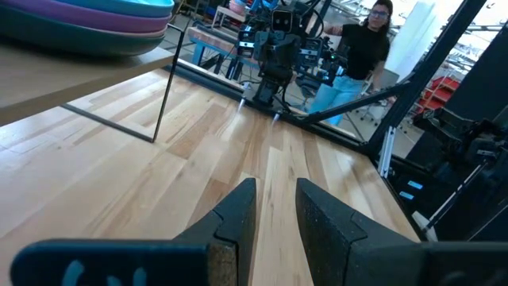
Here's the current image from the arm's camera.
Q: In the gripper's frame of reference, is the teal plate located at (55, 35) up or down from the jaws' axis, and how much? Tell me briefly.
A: Shift 6.7cm up.
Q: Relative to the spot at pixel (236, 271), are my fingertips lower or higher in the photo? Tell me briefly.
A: In the photo, the fingertips appear higher than the spot at pixel (236, 271).
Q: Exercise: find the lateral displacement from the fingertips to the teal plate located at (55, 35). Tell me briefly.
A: Should be 15.3cm left.
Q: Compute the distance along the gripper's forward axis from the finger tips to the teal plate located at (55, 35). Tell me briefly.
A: Something like 10.0cm.
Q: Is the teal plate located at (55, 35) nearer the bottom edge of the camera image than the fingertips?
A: No.
